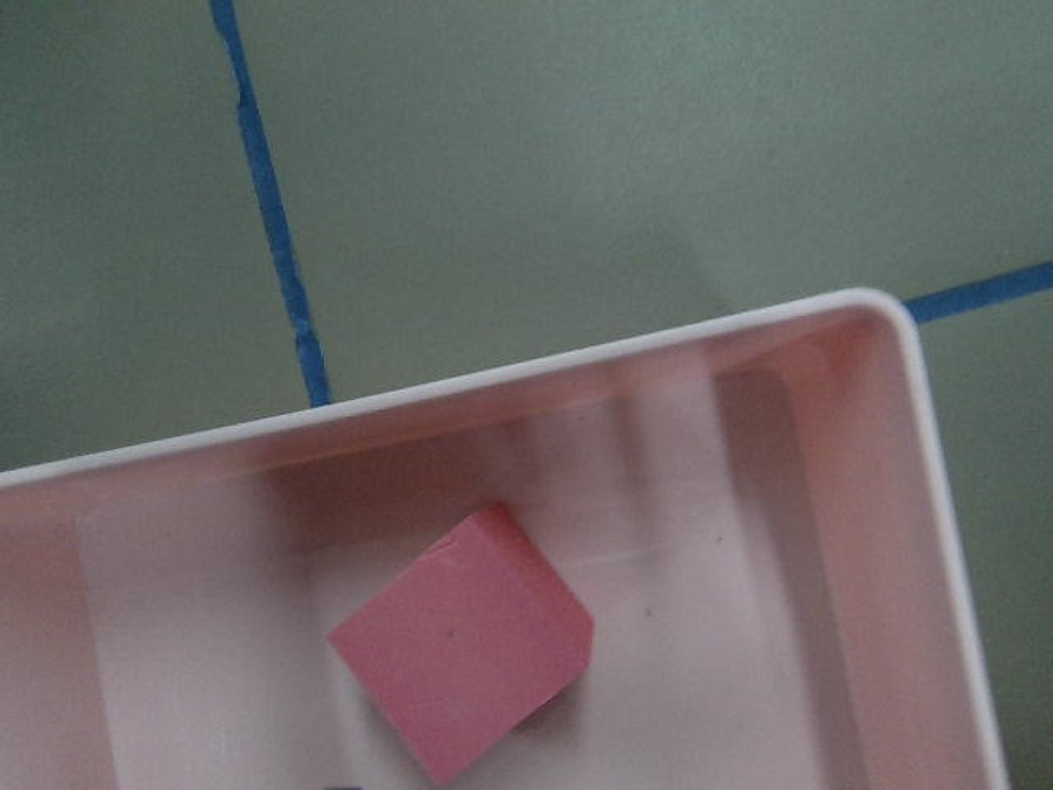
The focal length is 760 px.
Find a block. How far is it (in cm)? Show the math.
Position in the image: (477, 634)
Opposite edges: (381, 710), (554, 571)
Size in the image = sqrt((554 - 381)^2 + (710 - 571)^2) = 222 px
Actual size: about 7.9 cm
Distance = focal length * actual size / size in the image = 760 * 7.9 / 222 = 27.0 cm
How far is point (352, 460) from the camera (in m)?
0.316
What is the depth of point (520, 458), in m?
0.308
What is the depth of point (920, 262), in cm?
29.7
